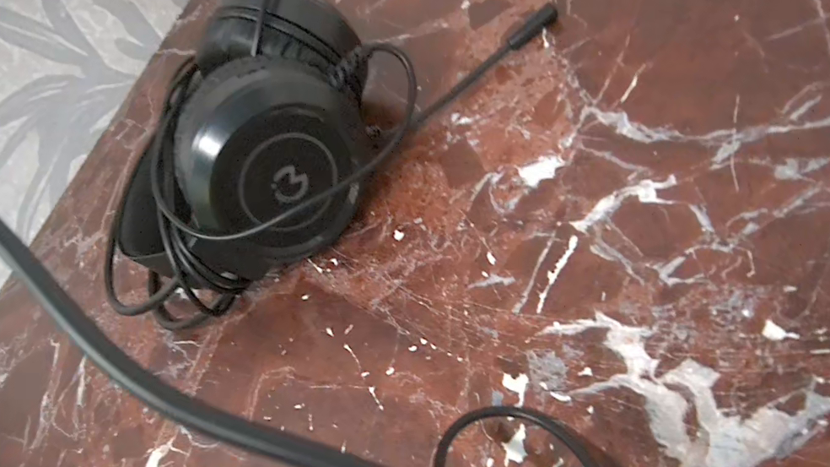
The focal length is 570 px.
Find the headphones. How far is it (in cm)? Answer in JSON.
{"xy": [260, 155], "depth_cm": 27.9}
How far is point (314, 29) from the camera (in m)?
0.309
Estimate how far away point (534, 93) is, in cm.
29.7
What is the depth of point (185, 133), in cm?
28.2
